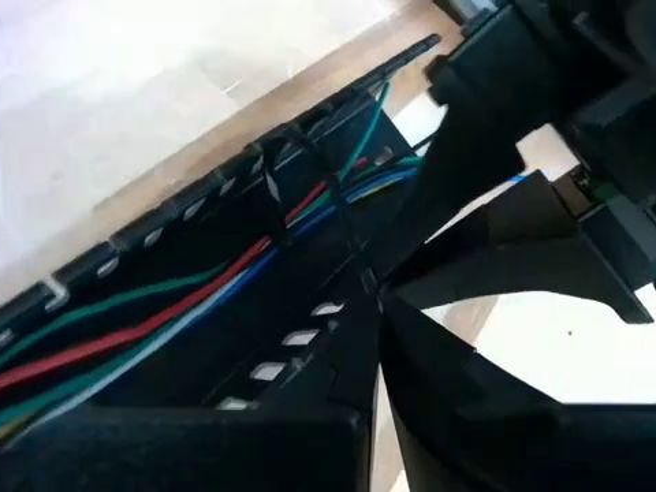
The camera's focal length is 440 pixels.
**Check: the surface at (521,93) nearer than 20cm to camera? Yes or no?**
yes

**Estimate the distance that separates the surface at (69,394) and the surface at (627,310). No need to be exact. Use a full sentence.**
Measured point to point, the surface at (69,394) and the surface at (627,310) are 15cm apart.

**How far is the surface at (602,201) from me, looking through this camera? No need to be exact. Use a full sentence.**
Relative to the camera, the surface at (602,201) sits at a depth of 9cm.

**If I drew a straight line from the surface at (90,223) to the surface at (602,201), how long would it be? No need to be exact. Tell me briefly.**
Straight-line distance, the surface at (90,223) to the surface at (602,201): 15cm.

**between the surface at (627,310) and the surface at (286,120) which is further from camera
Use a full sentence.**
Between the surface at (627,310) and the surface at (286,120), the greater distance from the camera belongs to the surface at (286,120).

